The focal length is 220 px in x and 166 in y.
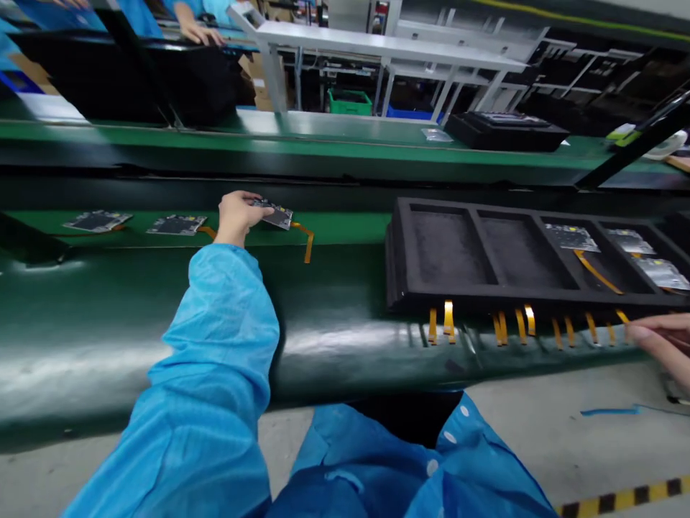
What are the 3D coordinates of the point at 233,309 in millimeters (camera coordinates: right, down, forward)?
(-147, 89, 314)

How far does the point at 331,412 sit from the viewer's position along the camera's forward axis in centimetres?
44.4

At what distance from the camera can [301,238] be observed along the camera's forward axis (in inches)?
19.62

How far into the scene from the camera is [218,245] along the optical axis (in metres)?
0.340

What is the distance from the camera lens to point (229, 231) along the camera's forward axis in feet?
1.213

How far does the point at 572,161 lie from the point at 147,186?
1.524 m

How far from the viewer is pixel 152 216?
1.739 feet

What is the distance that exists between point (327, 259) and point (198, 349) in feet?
0.857

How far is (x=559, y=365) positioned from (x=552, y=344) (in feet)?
0.140

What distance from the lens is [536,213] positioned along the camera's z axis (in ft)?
1.155

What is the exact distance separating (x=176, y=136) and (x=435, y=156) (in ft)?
2.901

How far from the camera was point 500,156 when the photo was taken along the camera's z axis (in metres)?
0.776

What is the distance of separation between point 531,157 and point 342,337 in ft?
3.677

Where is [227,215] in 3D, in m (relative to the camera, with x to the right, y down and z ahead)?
(-0.190, -0.095, 0.385)

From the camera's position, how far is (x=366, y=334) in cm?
37.1

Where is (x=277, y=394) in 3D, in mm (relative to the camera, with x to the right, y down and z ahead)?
(-98, 269, 348)

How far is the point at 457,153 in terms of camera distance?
77.9 cm
